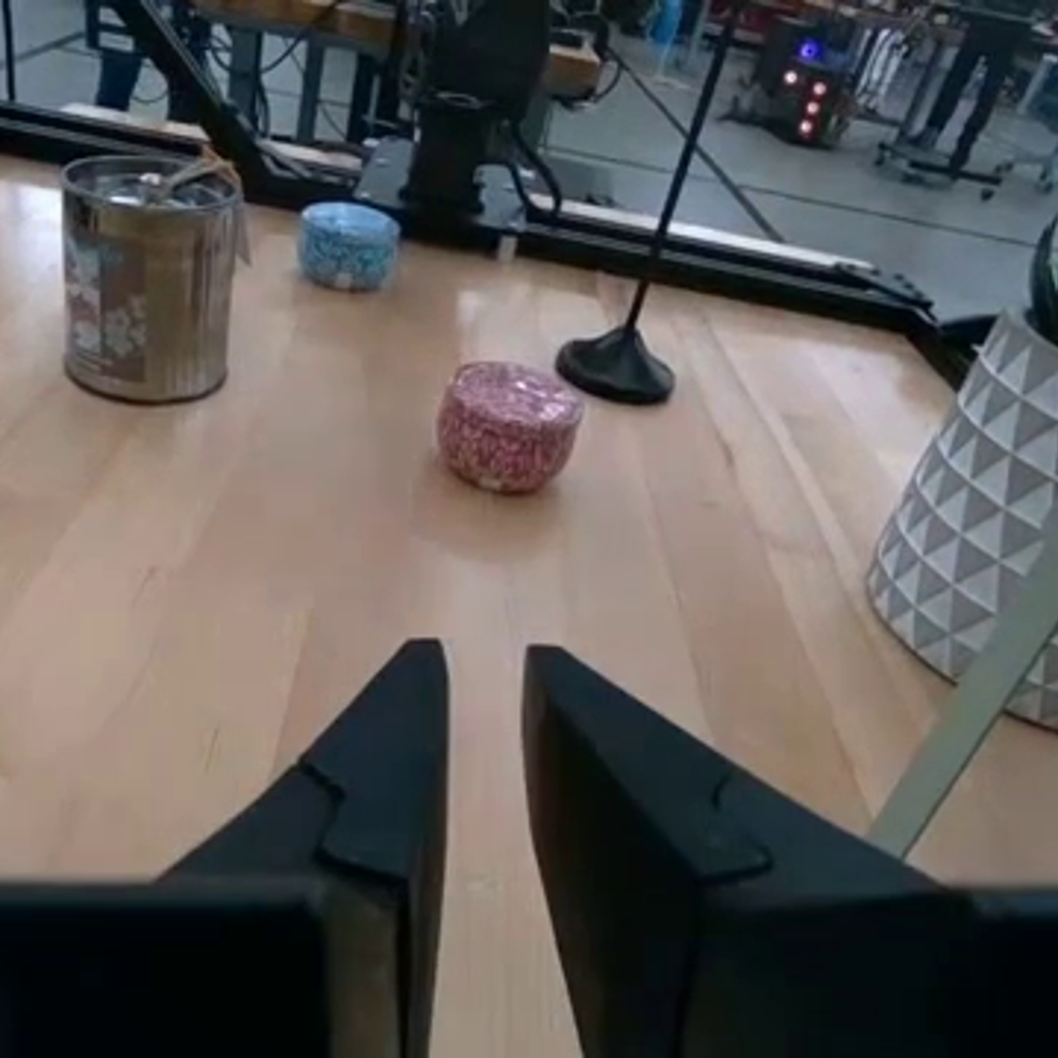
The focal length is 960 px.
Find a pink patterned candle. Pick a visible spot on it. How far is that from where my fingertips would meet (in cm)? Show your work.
Where the fingertips would meet: pixel (496, 684), depth ≈ 10.9 cm
Pink patterned candle: pixel (509, 407), depth ≈ 41.2 cm
Forward = object depth - fingertip depth = 41.2 - 10.9 = 30.3 cm
Right of the fingertips ≈ 3.5 cm
Down from the fingertips ≈ -6.8 cm
Total distance = √(forward² + right² + down²) = √(30.3² + 3.5² + (-6.8)²) = 31.3 cm
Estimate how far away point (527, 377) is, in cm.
43.6
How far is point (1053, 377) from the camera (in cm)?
32.1
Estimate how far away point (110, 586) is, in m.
0.332
